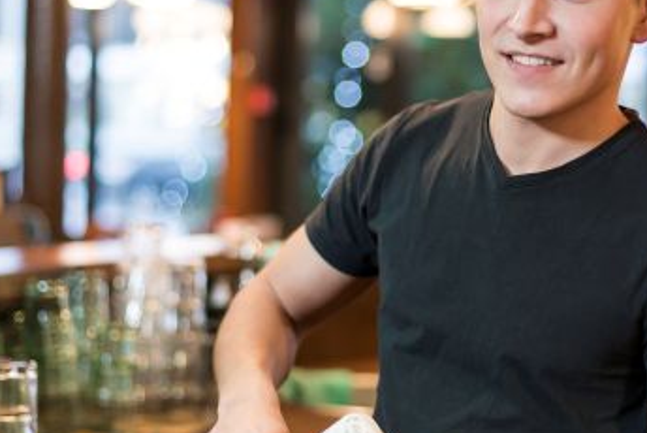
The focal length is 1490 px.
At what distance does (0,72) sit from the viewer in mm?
12620

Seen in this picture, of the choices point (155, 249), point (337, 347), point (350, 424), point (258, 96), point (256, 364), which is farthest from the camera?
point (258, 96)

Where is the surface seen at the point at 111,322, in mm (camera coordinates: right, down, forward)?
(-476, 239, 3375)

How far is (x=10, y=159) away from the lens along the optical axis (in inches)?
503

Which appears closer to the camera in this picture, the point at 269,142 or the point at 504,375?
the point at 504,375

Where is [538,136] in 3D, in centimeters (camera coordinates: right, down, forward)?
(23, -9, 160)

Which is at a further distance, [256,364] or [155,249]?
[155,249]

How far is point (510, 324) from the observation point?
62.2 inches

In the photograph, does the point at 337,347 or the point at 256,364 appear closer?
the point at 256,364

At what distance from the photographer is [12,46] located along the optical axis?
1267 cm

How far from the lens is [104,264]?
3812 millimetres

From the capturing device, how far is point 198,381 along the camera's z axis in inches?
131

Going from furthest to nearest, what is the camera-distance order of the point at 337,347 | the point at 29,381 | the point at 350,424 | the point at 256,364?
the point at 337,347, the point at 29,381, the point at 256,364, the point at 350,424

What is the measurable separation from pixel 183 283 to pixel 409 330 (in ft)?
6.09

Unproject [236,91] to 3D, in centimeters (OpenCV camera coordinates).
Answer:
(-66, -95, 1135)

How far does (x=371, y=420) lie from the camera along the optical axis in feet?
4.91

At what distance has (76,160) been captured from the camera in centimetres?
1189

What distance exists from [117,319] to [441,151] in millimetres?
1927

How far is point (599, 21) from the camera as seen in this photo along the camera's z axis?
4.94 ft

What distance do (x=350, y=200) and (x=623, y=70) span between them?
40cm

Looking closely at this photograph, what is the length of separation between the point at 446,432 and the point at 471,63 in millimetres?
9695

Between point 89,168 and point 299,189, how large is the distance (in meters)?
1.70

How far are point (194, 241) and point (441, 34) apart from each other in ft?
20.7
